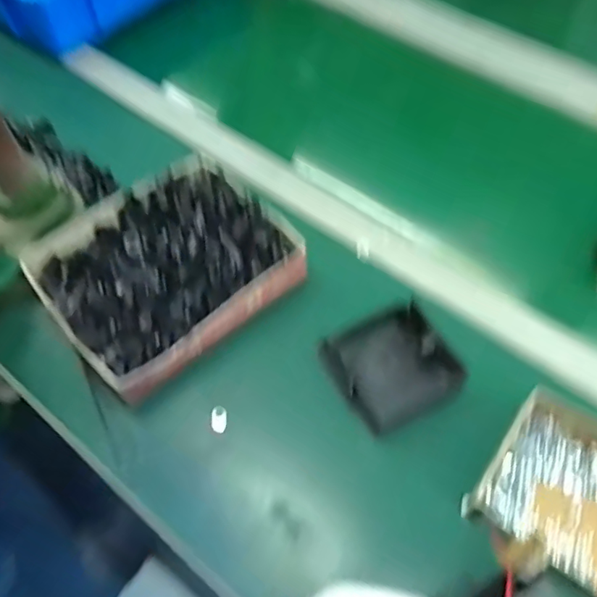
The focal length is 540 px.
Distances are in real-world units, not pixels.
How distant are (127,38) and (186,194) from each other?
13.54 inches

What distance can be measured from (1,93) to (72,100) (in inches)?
4.19

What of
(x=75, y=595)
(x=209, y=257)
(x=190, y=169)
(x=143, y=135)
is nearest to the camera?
(x=209, y=257)

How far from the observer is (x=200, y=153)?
527 millimetres

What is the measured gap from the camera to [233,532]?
0.39 m

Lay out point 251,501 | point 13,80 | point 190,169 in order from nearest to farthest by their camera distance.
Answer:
point 251,501
point 190,169
point 13,80

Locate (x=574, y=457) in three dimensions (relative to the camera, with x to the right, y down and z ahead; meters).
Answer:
(0.211, 0.122, 0.412)

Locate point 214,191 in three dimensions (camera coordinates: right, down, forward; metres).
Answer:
(-0.079, -0.100, 0.506)

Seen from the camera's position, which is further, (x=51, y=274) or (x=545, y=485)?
(x=51, y=274)

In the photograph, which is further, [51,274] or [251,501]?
[51,274]

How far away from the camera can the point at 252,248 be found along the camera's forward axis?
466mm

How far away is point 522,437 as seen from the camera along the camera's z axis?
0.41 m

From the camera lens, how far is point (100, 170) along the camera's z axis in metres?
0.56

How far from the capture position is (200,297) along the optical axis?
447mm

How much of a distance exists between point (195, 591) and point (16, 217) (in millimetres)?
400

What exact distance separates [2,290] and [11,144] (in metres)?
0.13

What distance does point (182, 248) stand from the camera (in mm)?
485

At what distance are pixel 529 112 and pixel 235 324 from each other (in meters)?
0.48

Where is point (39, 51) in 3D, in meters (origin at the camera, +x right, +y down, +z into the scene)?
(-0.332, -0.316, 0.690)

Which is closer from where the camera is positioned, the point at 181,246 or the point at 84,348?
the point at 84,348

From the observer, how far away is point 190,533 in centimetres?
38.8

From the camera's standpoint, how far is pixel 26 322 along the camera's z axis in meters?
0.48

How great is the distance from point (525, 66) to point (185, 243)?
1.663 ft
